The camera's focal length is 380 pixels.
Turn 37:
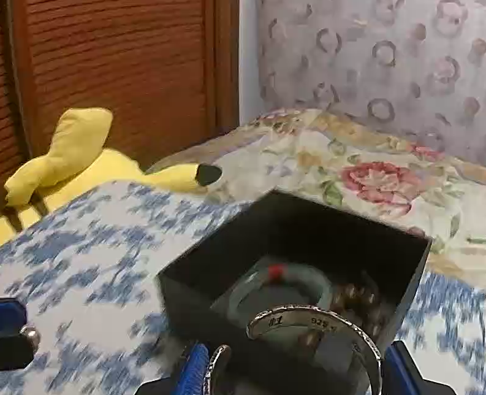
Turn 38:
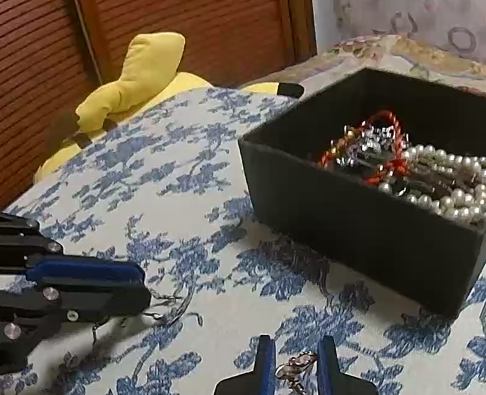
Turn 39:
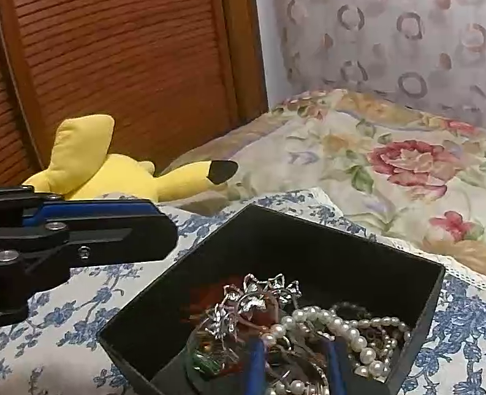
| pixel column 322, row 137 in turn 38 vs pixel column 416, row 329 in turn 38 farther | Pixel column 322, row 137 in turn 38. |
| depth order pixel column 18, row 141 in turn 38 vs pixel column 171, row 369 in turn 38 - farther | Pixel column 18, row 141 in turn 38. |
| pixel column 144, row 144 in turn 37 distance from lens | 115.4 cm. |
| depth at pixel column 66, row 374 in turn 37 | 21.4 cm. |
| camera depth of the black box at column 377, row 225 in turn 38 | 15.0 cm. |
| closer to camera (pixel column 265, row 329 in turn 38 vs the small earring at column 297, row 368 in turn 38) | The small earring at column 297, row 368 in turn 38. |
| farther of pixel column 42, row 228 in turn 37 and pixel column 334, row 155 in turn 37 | Pixel column 334, row 155 in turn 37. |
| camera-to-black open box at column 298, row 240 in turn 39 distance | 22.2 cm. |
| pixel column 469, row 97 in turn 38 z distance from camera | 20.1 cm. |
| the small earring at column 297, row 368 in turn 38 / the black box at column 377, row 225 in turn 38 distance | 6.9 cm. |
